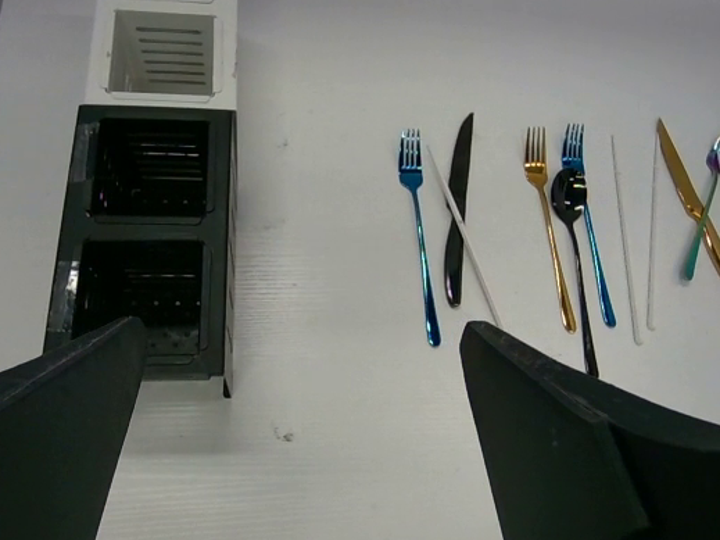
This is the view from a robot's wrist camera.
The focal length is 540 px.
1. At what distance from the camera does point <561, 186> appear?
54.9 centimeters
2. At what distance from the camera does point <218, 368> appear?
32.0 centimeters
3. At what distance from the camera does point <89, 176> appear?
34.2 centimeters
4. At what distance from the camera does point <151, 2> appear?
39.4 centimeters
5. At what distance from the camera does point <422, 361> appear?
47.9 centimeters
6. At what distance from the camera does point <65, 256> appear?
32.3 centimeters
